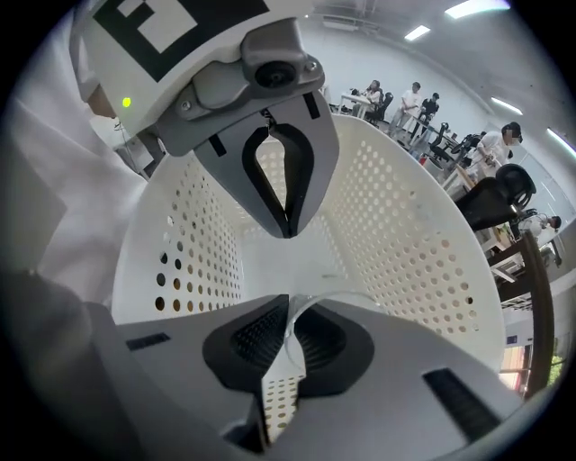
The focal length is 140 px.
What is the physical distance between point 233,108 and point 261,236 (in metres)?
0.263

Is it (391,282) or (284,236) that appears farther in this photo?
(391,282)

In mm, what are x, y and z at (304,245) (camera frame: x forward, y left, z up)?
(307, -28, -40)

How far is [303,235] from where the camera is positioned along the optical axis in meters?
0.318

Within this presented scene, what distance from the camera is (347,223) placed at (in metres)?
0.277

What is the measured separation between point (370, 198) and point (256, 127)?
0.655 ft

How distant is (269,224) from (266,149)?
14.4 cm

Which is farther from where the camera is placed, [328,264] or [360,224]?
[328,264]

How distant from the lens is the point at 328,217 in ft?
1.117

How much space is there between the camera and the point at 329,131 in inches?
3.51

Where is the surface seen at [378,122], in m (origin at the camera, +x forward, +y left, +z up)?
(3.151, -2.655, 3.250)

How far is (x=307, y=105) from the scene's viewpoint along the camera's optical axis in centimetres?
7.8

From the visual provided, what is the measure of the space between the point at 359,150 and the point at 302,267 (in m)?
0.250

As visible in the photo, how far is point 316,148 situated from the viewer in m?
0.094

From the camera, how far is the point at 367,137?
6.87 inches

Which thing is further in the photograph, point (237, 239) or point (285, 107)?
point (237, 239)

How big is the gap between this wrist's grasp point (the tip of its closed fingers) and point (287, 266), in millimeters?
176

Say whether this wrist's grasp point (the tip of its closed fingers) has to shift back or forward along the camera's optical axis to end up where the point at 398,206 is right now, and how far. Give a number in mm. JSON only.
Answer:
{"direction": "forward", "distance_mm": 52}

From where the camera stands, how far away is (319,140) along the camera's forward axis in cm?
9.2

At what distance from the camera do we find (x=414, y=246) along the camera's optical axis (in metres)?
0.141

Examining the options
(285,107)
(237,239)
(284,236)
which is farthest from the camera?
(237,239)

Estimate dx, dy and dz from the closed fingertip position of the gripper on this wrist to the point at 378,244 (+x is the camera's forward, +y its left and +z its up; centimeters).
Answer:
(9.8, -15.1, 2.5)

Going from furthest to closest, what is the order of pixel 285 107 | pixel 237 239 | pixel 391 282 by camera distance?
pixel 237 239, pixel 391 282, pixel 285 107

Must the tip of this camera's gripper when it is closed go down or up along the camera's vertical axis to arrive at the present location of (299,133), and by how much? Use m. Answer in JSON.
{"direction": "up", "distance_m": 0.123}

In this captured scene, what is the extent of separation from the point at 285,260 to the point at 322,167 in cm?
22.3

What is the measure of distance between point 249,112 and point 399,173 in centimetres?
18.4

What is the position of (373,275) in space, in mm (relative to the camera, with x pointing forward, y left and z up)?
(225, -151, -88)
